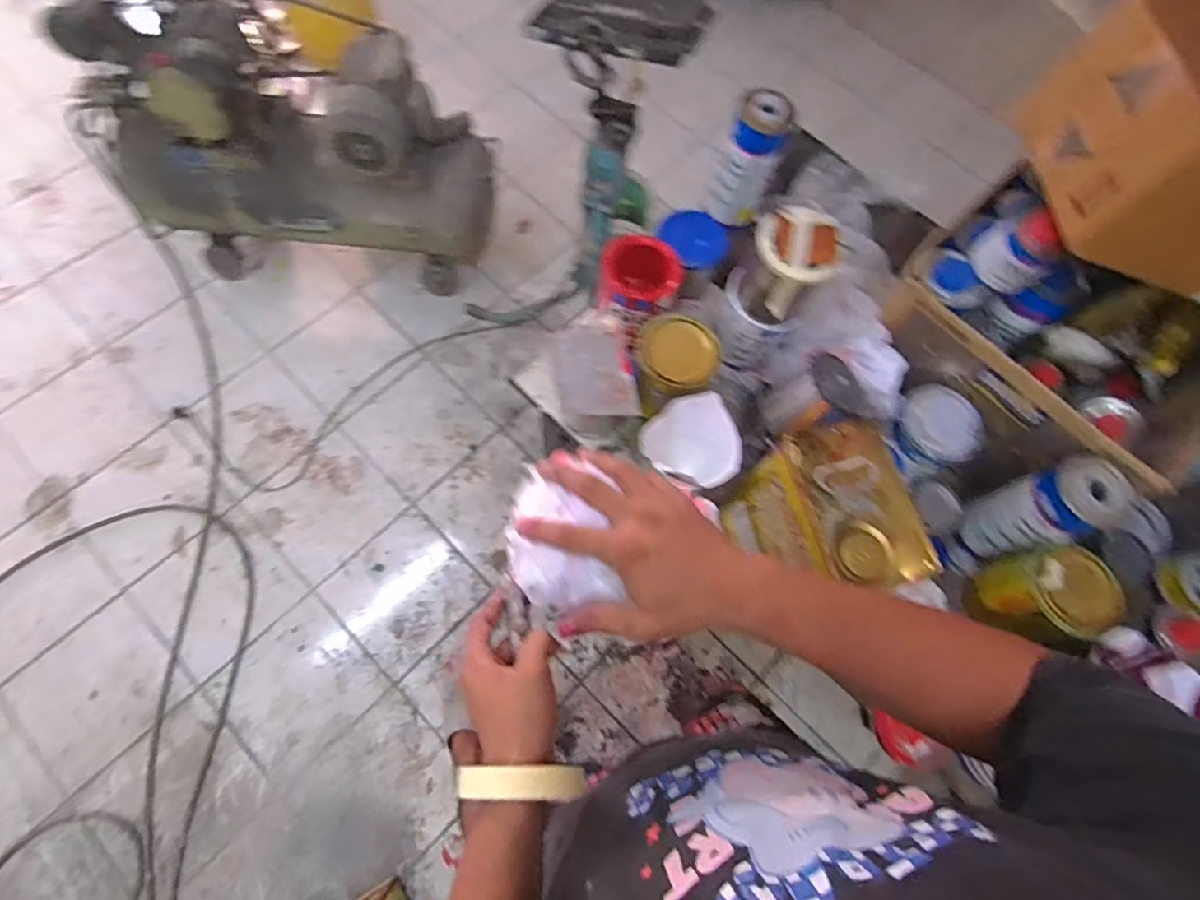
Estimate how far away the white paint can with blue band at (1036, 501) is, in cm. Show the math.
Endpoints: (961, 543), (1125, 476)
Physical size ~ 22.4 cm
Size in pixels = sqrt((1125 - 961)**2 + (543 - 476)**2) = 177 px
Focal length ~ 590 px
Distance from the camera = focal length * physical size / size in pixels = 590 * 22.4 / 177 = 74.7 cm
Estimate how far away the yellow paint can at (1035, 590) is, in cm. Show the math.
Endpoints: (962, 603), (1123, 590)
Physical size ~ 20.7 cm
Size in pixels = sqrt((1123 - 962)**2 + (603 - 590)**2) = 162 px
Distance from the camera = focal length * physical size / size in pixels = 590 * 20.7 / 162 = 75.4 cm
